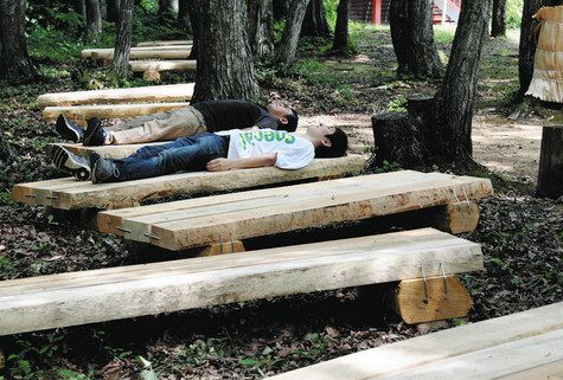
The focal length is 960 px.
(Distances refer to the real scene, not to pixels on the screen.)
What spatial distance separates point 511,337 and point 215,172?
4.24 metres

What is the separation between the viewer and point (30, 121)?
1214cm

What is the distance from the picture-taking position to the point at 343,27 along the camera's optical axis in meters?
21.8

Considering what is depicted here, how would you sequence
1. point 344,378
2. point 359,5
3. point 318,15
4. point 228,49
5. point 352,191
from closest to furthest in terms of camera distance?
point 344,378 → point 352,191 → point 228,49 → point 318,15 → point 359,5

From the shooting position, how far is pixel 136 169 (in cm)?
770

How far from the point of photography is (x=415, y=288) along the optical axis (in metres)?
5.93

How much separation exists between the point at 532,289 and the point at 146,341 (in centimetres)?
279

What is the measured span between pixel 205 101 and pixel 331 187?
102 inches

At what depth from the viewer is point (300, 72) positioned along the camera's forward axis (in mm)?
17402

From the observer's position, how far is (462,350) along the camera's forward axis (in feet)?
12.7

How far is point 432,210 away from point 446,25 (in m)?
24.5

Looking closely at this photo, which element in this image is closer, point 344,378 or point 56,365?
point 344,378

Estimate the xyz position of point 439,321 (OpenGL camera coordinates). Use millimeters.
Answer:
(995, -830, -6015)

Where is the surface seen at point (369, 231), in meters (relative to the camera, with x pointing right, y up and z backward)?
(0.75, -0.35, -8.13)

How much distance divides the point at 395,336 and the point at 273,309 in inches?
35.7

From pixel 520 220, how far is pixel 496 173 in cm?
191

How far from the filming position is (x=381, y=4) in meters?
34.5

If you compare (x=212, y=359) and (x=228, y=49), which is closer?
(x=212, y=359)

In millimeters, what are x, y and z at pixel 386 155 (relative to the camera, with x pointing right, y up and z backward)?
(1101, 359, -9955)

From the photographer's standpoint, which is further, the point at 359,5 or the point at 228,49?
the point at 359,5

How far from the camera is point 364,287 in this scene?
6447 mm

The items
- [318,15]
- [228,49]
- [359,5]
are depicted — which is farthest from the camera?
[359,5]

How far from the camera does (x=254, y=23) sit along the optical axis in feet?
59.2
